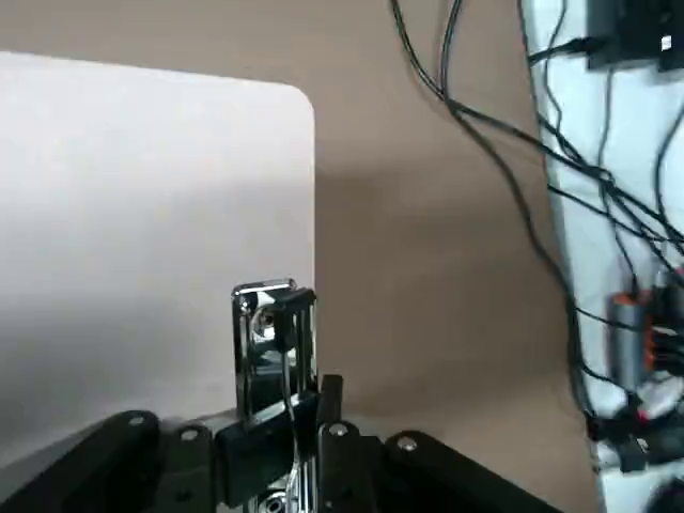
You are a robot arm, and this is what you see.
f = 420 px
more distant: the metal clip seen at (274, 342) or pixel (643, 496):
pixel (643, 496)
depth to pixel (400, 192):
15.0 inches
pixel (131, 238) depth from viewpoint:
4.4 inches
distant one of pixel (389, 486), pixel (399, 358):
pixel (399, 358)
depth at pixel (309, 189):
5.2 inches
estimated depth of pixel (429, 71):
14.4 inches
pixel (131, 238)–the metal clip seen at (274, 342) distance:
1.9 inches
